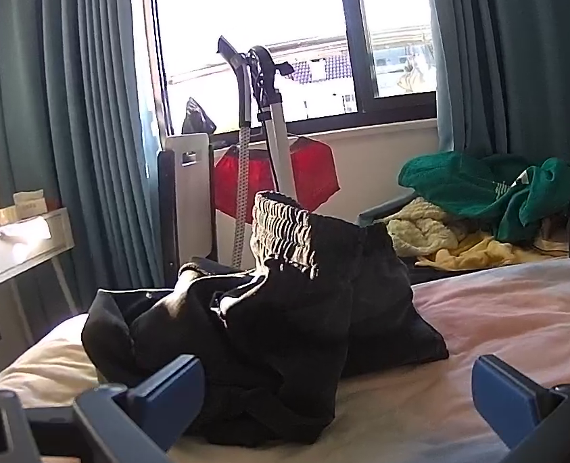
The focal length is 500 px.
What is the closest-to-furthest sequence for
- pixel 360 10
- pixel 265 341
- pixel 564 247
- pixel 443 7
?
pixel 265 341, pixel 564 247, pixel 443 7, pixel 360 10

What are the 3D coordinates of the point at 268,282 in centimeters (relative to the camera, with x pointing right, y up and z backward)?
(-1.6, -4.8, -47.4)

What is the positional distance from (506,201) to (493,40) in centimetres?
60.5

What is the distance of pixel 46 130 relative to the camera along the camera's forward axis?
1.984 m

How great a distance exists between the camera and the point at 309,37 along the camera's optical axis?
6.394 feet

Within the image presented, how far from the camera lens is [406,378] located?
0.513 meters

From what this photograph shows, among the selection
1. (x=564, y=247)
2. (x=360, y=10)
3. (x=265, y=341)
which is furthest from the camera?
(x=360, y=10)

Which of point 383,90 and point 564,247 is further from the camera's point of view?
point 383,90

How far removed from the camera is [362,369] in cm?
53.7

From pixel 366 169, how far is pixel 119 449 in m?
1.831

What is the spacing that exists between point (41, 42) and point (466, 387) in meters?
2.173

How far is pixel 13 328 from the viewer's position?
6.553ft

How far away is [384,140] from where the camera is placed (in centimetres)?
183.0

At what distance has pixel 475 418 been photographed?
0.415 meters

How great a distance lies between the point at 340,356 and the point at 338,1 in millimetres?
1746

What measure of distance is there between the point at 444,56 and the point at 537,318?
1273 millimetres

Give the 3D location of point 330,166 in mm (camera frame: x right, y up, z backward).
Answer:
(139, 199, -1536)

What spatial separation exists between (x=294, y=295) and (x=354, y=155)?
4.766ft

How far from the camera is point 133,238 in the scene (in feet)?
6.401

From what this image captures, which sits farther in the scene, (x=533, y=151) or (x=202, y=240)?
(x=533, y=151)

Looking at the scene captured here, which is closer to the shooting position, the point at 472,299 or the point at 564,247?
the point at 472,299

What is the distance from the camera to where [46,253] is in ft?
5.773

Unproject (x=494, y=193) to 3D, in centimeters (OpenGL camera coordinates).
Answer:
(65.4, 12.3, -149.0)
